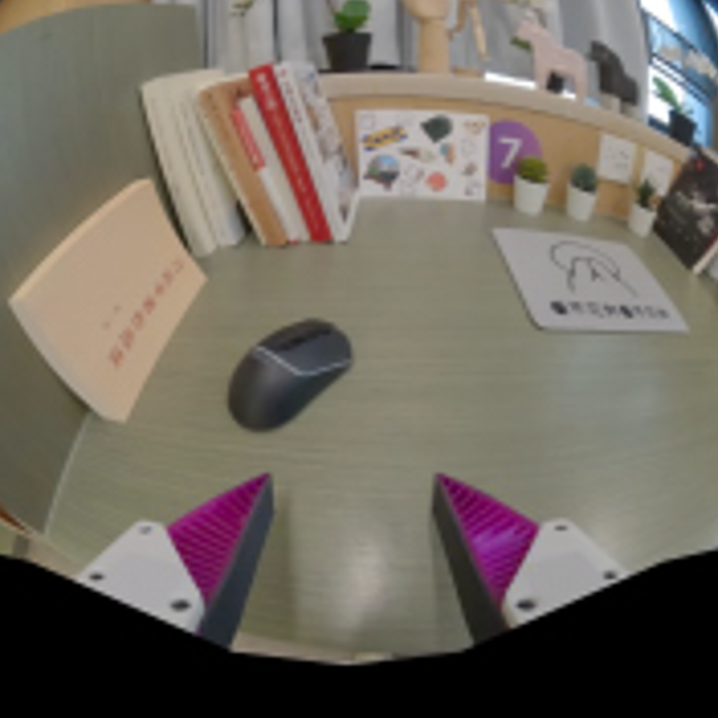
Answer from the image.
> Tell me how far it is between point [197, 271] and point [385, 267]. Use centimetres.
roughly 22.3 centimetres
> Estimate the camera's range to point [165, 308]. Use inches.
Looks like 13.1 inches.
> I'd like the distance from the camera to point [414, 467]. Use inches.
It's about 9.2 inches away.
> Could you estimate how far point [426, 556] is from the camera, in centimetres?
I'd say 19.1 centimetres.
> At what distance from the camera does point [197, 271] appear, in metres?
Depth: 0.388 metres.
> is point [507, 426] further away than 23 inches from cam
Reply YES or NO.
NO
